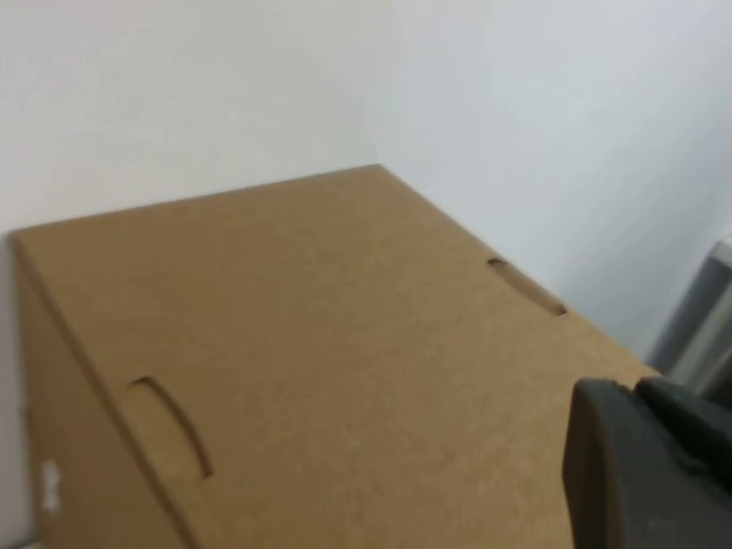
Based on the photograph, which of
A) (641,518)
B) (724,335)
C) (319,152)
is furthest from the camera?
(724,335)

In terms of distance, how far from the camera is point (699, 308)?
1.16 metres

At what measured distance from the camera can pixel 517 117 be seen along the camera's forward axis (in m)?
0.58

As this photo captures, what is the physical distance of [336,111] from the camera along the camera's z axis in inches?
17.85

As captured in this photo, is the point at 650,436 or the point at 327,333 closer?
the point at 650,436

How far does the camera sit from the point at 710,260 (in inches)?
42.78

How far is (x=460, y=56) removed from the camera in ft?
1.64

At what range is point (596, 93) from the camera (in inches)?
25.17

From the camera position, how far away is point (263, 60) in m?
0.40

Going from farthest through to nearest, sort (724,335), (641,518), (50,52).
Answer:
1. (724,335)
2. (50,52)
3. (641,518)

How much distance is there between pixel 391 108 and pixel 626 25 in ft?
0.87

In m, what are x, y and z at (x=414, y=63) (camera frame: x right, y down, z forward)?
(0.038, -0.151, 0.475)

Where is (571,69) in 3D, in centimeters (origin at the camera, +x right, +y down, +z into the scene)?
(18.1, -18.3, 59.4)

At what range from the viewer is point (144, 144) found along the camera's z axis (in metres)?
0.38

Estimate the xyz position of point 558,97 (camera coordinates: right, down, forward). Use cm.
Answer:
(17.4, -16.2, 60.5)

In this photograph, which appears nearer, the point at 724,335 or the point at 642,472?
the point at 642,472

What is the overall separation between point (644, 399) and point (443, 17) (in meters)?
0.41

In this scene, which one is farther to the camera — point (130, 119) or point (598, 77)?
point (598, 77)

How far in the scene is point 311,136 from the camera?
45.1 centimetres

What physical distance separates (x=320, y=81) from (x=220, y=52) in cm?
7.5

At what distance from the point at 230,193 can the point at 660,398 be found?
35.3 centimetres

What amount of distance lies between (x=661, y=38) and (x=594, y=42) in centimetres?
11.1

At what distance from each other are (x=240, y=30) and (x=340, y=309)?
0.536 ft
